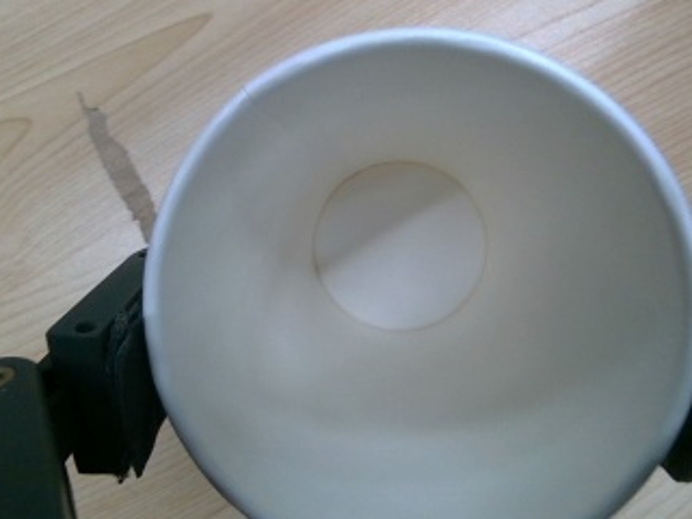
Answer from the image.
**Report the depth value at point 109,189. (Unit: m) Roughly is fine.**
0.16 m, roughly.

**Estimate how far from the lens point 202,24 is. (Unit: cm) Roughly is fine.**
I'd estimate 16 cm.

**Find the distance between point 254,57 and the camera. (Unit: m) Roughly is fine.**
Its depth is about 0.16 m.

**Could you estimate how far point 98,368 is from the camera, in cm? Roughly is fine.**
Approximately 6 cm.

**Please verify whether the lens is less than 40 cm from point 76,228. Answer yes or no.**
Yes

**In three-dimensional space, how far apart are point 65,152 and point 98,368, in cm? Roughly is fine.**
Looks like 13 cm.

